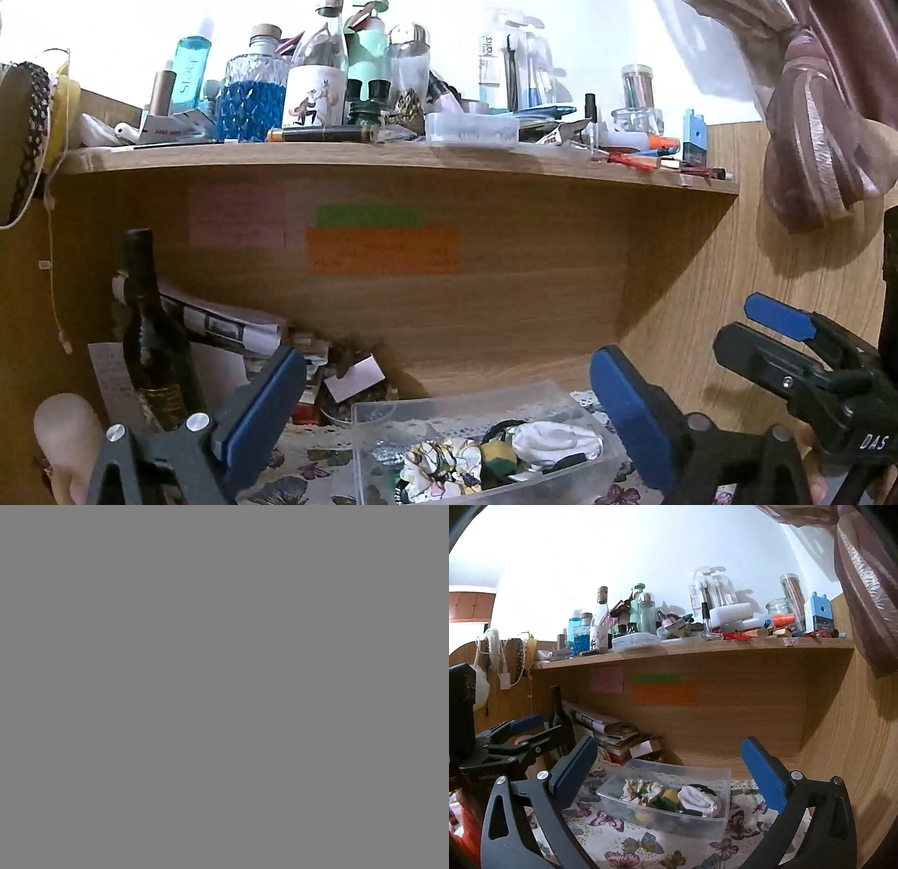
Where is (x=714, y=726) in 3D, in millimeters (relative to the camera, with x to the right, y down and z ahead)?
(127, 101, 469)

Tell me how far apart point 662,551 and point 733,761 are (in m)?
0.725

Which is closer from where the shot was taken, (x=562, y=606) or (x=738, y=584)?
(x=738, y=584)

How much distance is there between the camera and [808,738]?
0.327m

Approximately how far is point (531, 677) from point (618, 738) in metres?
0.337

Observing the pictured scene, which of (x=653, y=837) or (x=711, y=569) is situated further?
(x=711, y=569)

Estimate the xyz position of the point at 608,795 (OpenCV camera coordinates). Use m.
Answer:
(-0.119, 0.207, 0.278)

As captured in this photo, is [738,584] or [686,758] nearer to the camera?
[738,584]

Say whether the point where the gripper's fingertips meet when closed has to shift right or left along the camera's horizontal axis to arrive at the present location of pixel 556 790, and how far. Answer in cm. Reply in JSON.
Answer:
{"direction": "left", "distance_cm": 5.1}

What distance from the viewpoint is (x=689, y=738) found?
49.8 cm

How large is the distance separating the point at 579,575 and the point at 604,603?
0.463 meters

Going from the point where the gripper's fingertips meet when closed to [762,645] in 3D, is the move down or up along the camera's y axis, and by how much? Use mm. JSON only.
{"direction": "up", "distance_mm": 98}

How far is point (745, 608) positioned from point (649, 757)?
0.456 meters

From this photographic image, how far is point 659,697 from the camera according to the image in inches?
20.16

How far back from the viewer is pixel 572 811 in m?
0.279

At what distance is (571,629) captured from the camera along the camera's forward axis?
0.444 metres

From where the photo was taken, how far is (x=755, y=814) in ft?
0.871

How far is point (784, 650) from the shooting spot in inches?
9.07

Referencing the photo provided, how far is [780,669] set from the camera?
0.383 metres

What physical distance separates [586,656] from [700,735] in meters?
0.365

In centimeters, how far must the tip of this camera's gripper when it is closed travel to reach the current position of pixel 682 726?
38.0

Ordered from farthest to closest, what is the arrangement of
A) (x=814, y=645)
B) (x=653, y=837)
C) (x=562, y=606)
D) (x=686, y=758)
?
(x=562, y=606), (x=686, y=758), (x=653, y=837), (x=814, y=645)

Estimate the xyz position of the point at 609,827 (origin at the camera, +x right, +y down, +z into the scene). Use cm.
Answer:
(-12.1, 28.1, 25.4)

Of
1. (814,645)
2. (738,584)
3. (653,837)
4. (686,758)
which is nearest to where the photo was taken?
(814,645)

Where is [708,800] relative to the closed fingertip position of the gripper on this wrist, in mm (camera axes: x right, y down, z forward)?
(68, 155, 123)

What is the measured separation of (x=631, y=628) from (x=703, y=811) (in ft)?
1.307

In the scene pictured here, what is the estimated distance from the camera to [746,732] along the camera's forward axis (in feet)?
1.440
